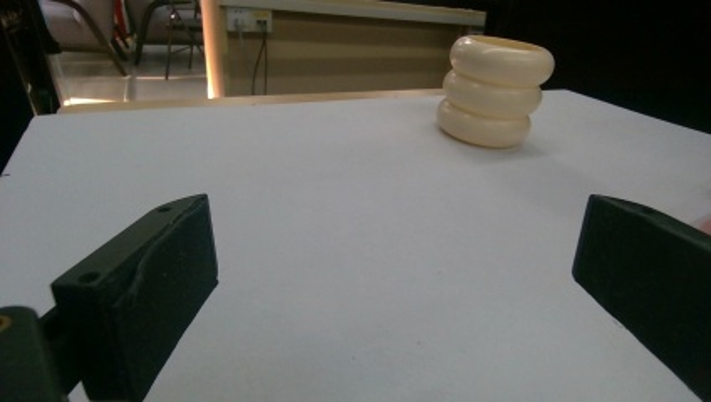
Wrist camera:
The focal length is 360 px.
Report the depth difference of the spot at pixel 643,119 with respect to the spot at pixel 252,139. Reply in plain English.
The spot at pixel 643,119 is farther by 20 cm.
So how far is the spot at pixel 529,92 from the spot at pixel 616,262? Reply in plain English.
I'd say 32 cm.
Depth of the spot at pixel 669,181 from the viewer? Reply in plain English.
36 cm.
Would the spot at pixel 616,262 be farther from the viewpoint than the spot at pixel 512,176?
no
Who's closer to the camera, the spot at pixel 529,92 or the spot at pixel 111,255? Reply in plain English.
Looks like the spot at pixel 111,255.
